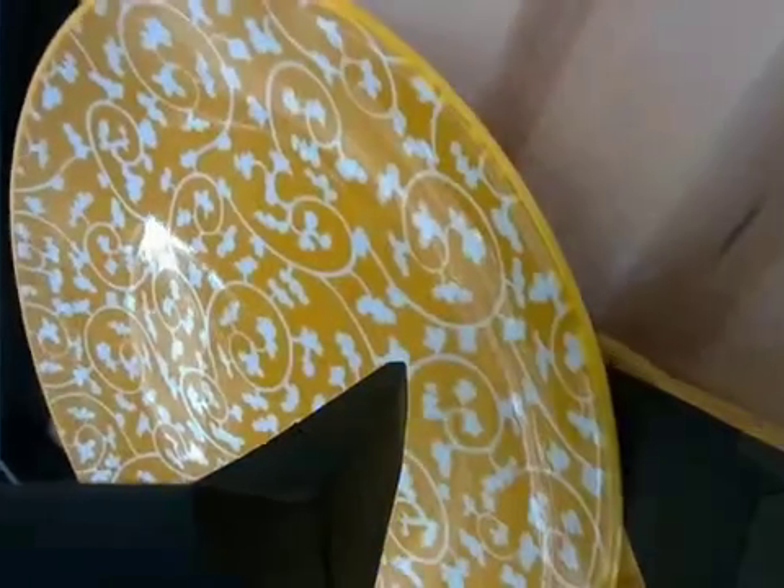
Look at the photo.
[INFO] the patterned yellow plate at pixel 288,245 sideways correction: left 5.1 cm
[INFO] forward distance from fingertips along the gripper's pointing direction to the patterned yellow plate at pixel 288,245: 3.1 cm
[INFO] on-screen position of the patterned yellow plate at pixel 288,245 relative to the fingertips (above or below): above
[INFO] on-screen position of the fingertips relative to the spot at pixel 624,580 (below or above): above
